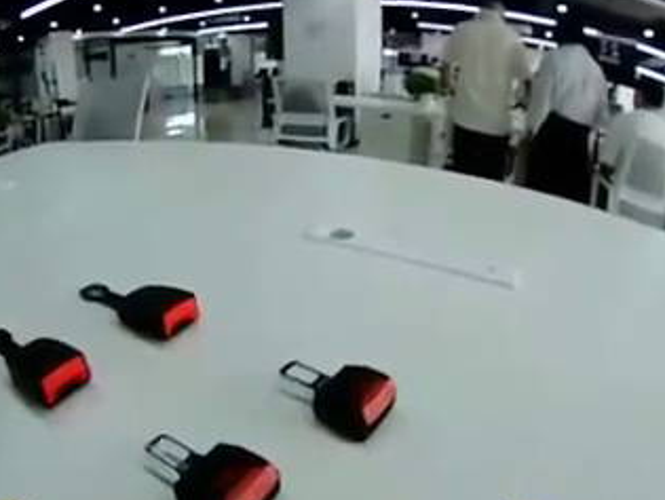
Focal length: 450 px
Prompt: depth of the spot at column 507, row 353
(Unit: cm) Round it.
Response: 39

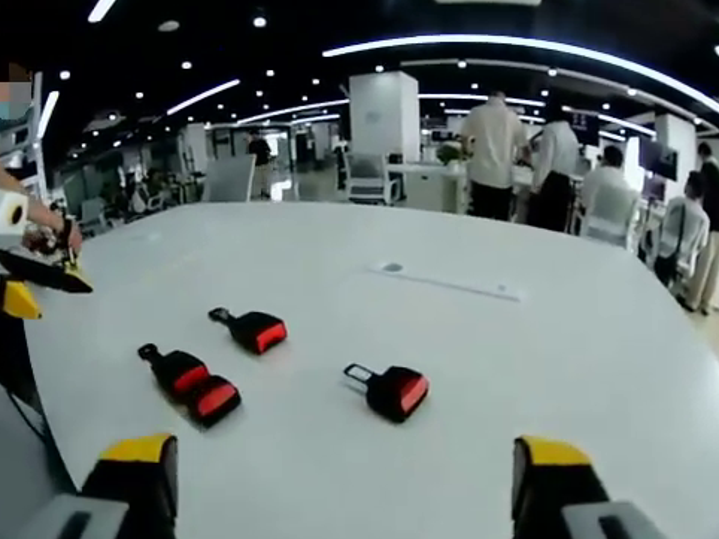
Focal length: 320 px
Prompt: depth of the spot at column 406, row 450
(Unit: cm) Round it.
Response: 23

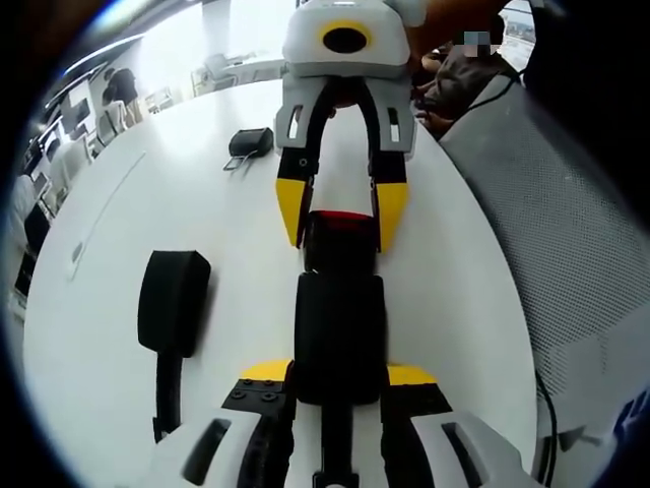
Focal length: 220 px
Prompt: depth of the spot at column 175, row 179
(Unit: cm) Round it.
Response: 21

